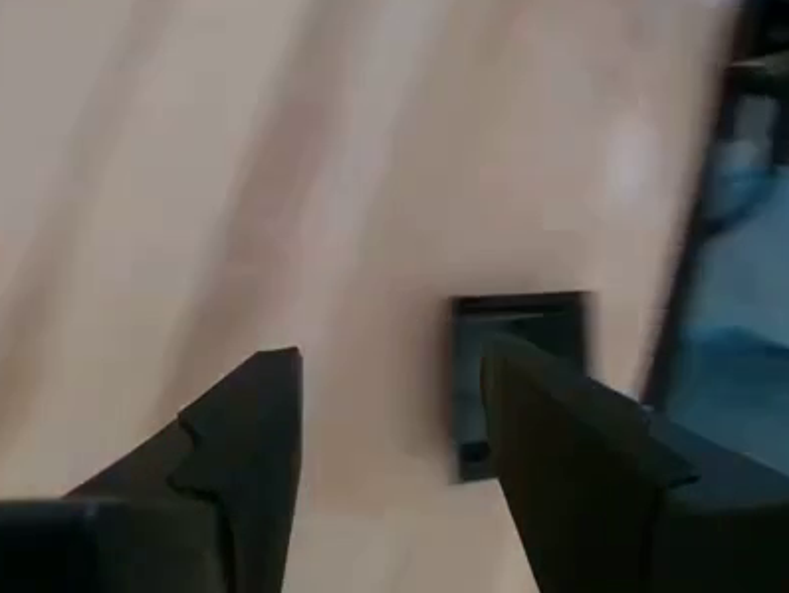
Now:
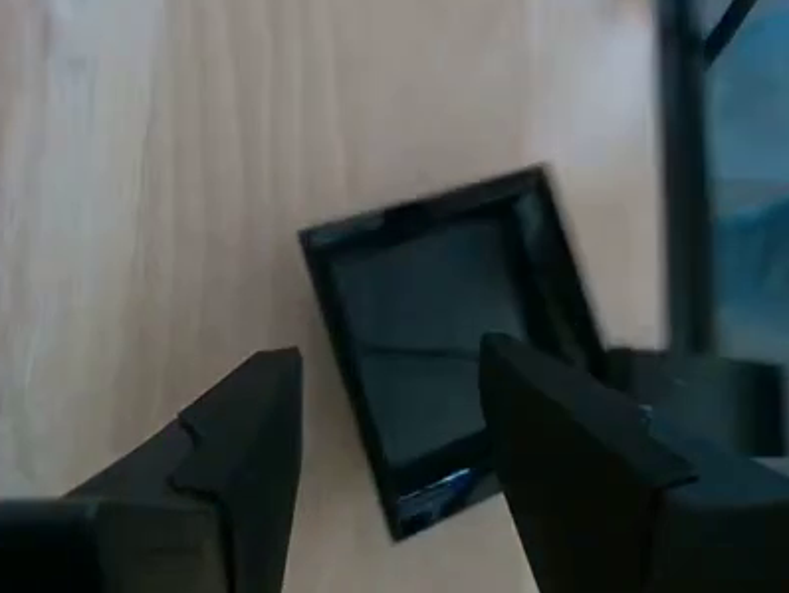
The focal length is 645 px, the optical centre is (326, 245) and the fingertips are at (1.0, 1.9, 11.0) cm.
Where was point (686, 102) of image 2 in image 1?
[687, 270]
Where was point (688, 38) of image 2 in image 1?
[700, 227]
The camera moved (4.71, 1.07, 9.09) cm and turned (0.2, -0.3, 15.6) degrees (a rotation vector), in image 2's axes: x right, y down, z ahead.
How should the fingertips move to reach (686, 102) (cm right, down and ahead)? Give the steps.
In image 1: (687, 270)
Lens distortion: small
Without the rotation = (687, 270) rotated by (-0.2, 0.3, -15.6) degrees = (685, 174)
Parallax in y = 174 - 102 = 72 px
Pixels from centre = 174 - 245 = -71 px
Depth = (focal length * move down - pixels from centre * move ahead) / parallax = (645 * 1.07 - (-71) * 9.09) / 72 = (690.15 - (-645.39)) / 72 = 1335.54 / 72 = 18.5 cm
Right of the camera = (x - centre x) * depth / focal length = (686 - 326) * 18.5 / 645 = 10.3 cm
Down from the camera = (y - centre y) * depth / focal length = (102 - 245) * 18.5 / 645 = -4.1 cm
Offset = (right, down, depth) - fingertips = (10.3, -4.1, 18.5) - (1.0, 1.9, 11.0) = (9.3, -6.0, 7.5) cm
If I closed now, would that point be between the fingertips? no
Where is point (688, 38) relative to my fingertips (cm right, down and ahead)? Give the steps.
In image 1: (700, 227)
Lens distortion: small
Without the rotation = (700, 227) rotated by (-0.2, 0.3, -15.6) degrees = (686, 129)
Parallax in y = 129 - 38 = 91 px
Pixels from centre = 129 - 245 = -116 px
Depth = (focal length * move down - pixels from centre * move ahead) / parallax = (645 * 1.07 - (-116) * 9.09) / 91 = (690.15 - (-1054.44)) / 91 = 1744.59 / 91 = 19.2 cm
Right of the camera ~ 11.0 cm
Down from the camera ~ -6.2 cm
Offset = (right, down, depth) - fingertips = (11.0, -6.2, 19.2) - (1.0, 1.9, 11.0) = (10.0, -8.1, 8.2) cm
If I closed now, would that point be between the fingertips? no
